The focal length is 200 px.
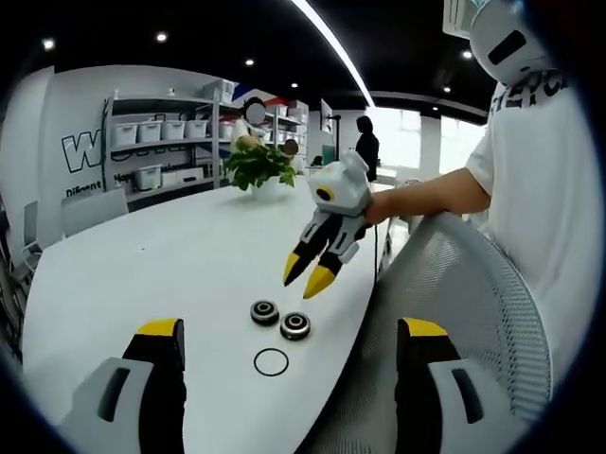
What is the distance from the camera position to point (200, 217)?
2.431 ft

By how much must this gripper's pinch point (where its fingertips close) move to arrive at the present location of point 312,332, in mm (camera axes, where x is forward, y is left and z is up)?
(146, -16, -89)

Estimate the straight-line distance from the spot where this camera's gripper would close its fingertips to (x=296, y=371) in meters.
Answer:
0.14

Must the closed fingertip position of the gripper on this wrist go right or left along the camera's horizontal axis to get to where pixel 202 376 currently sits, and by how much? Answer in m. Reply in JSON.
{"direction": "left", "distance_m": 0.121}

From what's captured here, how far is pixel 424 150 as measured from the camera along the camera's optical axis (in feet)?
14.68

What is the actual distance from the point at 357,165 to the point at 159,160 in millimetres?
2842

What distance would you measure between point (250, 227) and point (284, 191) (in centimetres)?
63.3

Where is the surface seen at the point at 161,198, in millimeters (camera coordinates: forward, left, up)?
(2224, 1862, 434)

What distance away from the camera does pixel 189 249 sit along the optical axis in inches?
18.95

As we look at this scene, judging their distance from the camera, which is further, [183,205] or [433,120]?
[433,120]

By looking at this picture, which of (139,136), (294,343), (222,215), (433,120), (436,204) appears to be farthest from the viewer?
(433,120)

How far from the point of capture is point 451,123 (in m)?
3.83

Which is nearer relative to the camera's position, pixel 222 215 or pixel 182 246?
pixel 182 246

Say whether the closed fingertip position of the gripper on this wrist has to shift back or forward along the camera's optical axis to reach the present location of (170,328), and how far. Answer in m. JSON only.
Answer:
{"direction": "back", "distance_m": 0.034}

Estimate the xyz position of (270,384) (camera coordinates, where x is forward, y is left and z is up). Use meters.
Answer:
(0.179, 0.033, -0.178)

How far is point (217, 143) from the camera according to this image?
2307mm

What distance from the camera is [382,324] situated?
0.26m

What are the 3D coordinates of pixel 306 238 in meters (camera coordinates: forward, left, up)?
(0.301, -0.011, -0.013)

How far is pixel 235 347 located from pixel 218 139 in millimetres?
2656

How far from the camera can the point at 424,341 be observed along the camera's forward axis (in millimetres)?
71

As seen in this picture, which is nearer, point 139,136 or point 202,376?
point 202,376

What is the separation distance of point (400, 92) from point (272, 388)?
5526 mm

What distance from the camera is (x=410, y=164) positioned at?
4744 mm

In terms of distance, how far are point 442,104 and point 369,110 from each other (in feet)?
7.24

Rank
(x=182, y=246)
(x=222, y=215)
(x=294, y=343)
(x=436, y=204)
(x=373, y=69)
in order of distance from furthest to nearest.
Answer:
(x=373, y=69), (x=222, y=215), (x=182, y=246), (x=436, y=204), (x=294, y=343)

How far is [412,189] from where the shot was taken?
0.30 meters

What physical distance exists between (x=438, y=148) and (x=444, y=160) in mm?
380
